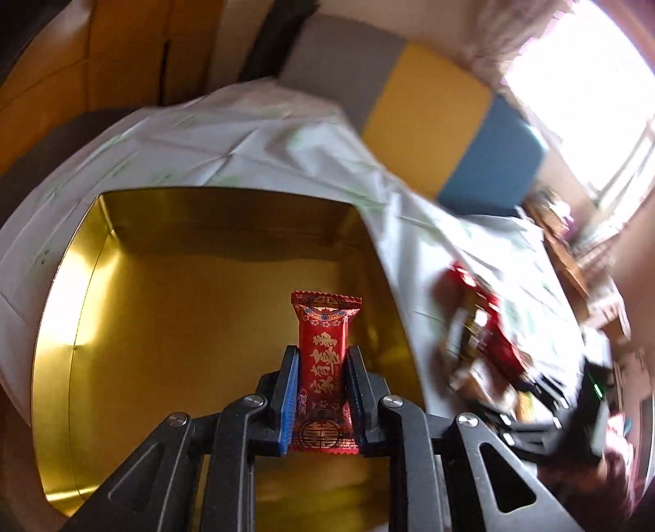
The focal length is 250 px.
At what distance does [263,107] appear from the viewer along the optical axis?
18.33 inches

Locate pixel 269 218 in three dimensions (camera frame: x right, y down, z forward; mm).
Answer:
(-53, -69, 246)

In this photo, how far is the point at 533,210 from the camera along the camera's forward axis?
0.895m

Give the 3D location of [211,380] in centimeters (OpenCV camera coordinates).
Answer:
(-8.3, 7.1, 16.8)

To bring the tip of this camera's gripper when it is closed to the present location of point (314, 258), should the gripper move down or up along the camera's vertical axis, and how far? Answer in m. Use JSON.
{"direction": "up", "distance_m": 0.063}

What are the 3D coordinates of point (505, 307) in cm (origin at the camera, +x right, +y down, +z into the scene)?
(32.2, 3.8, 35.6)

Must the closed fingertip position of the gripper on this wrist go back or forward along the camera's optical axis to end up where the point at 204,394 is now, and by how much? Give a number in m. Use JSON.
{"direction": "forward", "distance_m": 0.030}

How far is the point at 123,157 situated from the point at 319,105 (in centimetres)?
55.9

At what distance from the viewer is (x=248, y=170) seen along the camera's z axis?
307mm

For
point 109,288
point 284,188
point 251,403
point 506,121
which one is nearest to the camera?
point 251,403

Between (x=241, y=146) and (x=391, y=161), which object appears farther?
(x=391, y=161)

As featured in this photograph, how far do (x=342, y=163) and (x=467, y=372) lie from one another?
359mm

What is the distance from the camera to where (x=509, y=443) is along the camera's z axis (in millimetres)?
137

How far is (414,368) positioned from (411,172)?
0.883 meters

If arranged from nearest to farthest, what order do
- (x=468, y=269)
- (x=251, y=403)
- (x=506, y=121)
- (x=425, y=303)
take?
(x=251, y=403), (x=425, y=303), (x=468, y=269), (x=506, y=121)

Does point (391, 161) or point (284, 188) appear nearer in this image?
point (284, 188)

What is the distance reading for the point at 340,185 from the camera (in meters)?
0.349

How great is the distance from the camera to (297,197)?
23.2 centimetres

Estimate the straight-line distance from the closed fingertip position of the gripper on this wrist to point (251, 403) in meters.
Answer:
0.060

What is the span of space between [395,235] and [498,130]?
84.0cm

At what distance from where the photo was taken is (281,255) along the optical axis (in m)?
0.248

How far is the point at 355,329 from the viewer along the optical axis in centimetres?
22.7

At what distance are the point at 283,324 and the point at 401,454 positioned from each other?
168mm

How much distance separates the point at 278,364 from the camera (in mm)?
192

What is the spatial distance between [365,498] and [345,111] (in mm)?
989

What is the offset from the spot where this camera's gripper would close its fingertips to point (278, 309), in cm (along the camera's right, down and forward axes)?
(-3.8, -1.5, 8.7)
